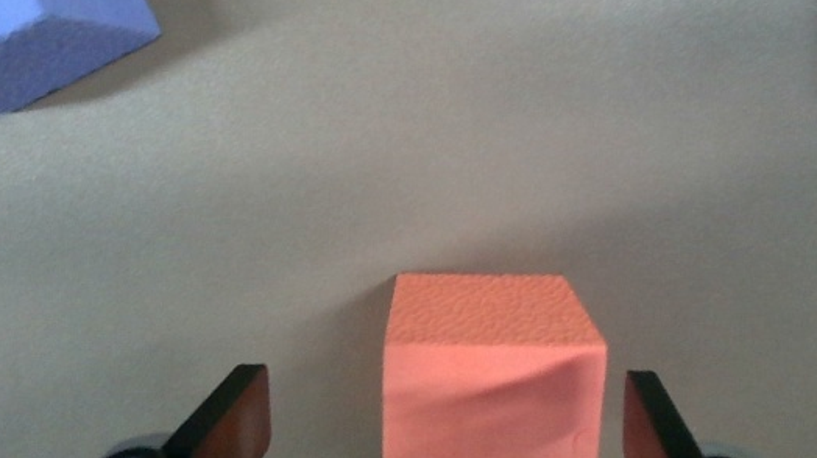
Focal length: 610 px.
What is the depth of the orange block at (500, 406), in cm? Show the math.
Physical span ≈ 5.6 cm
Opposite edges: (384, 406), (601, 406)
Span in pixels = 601 - 384 = 217 px
Depth = focal length · physical span / span in pixels = 610 · 5.6 / 217 = 15.7 cm
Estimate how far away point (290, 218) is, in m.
0.207
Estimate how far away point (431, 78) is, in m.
0.203
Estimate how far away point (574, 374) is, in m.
0.156
